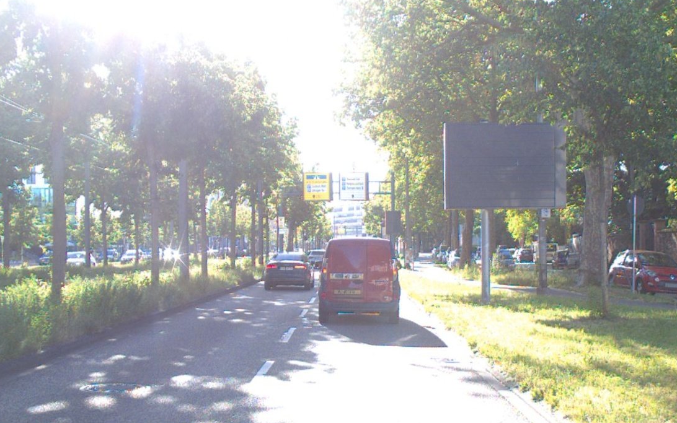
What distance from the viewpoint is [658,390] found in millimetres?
10504

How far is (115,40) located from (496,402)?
39.1 ft

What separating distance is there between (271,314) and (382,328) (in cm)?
443

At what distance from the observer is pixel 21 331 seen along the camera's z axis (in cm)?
1341

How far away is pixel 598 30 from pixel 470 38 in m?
19.6

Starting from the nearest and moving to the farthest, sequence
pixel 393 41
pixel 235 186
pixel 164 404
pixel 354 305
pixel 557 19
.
pixel 164 404 → pixel 557 19 → pixel 354 305 → pixel 393 41 → pixel 235 186

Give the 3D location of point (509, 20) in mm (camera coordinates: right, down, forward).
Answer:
(3335, -3547, 19557)

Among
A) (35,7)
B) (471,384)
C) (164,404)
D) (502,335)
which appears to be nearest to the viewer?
(164,404)

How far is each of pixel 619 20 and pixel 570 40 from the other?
3.20 feet

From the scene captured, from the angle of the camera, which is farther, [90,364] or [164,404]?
[90,364]

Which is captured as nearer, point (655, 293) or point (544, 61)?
point (544, 61)

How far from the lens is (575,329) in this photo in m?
17.1

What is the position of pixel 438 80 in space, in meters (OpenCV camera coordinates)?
(4.42, -5.50, 44.22)

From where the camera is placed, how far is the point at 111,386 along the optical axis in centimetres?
1147

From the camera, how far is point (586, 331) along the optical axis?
16.9m

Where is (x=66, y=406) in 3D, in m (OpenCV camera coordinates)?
(-2.70, 1.84, 9.95)

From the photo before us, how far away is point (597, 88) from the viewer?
18.9 metres

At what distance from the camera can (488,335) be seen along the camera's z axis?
54.5 ft

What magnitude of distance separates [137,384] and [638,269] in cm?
2448

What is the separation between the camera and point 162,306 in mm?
23108

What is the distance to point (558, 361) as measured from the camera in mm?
13121

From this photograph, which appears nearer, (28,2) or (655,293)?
(28,2)

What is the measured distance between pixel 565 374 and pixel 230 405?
3961 millimetres
